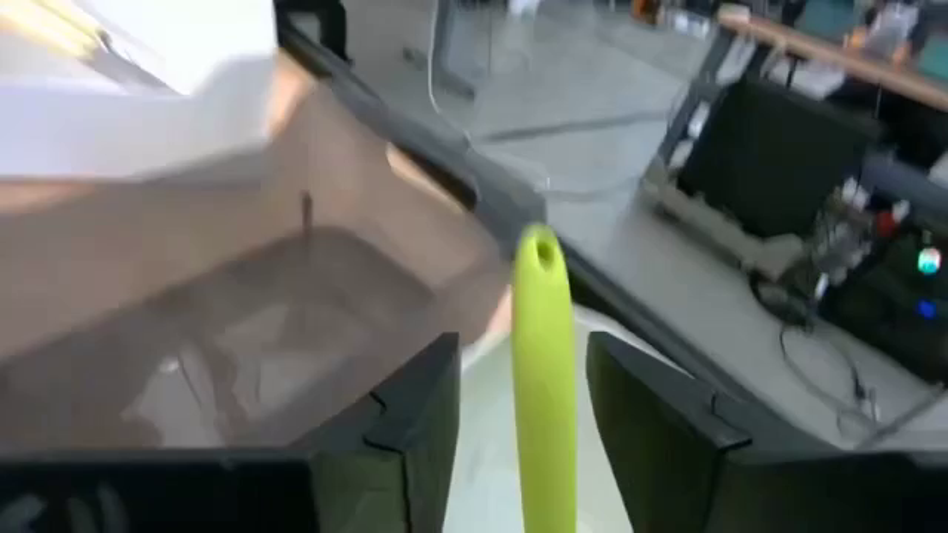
For the fingers to point straight at the lime-green utensil at pixel x=542, y=348, how much horizontal and vertical travel is needed? A rough figure will do. Answer: 1 centimeter to the right; 1 centimeter down
Would the hand remain short of the lime-green utensil at pixel x=542, y=348 following a 4 centimeters forward move along its axis? Return a boolean. Answer: false
